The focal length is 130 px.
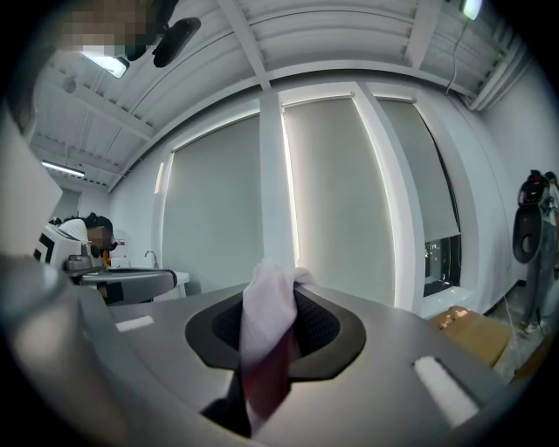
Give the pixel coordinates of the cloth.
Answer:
(266, 323)

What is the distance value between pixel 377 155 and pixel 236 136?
1.378 metres

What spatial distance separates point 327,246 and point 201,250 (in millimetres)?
1149

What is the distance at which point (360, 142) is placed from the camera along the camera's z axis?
94.9 centimetres

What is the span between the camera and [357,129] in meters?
0.964

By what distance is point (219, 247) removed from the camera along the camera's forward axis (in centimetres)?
112.5

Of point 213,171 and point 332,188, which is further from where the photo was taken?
point 213,171

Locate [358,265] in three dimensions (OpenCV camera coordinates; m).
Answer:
(0.569, 0.350, 0.857)

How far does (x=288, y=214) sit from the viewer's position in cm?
88.8

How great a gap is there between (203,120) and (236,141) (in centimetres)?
57.1

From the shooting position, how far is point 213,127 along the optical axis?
132.5cm

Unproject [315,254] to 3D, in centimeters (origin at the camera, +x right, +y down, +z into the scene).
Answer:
(26.0, 26.9, 94.3)

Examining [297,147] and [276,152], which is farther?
[297,147]

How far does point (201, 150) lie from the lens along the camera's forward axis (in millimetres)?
1356

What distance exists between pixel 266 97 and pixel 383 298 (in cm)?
208.6

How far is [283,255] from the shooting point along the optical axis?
2.818ft

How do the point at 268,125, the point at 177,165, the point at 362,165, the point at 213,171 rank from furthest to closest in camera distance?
the point at 177,165 → the point at 213,171 → the point at 268,125 → the point at 362,165

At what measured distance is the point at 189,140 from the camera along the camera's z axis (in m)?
1.405
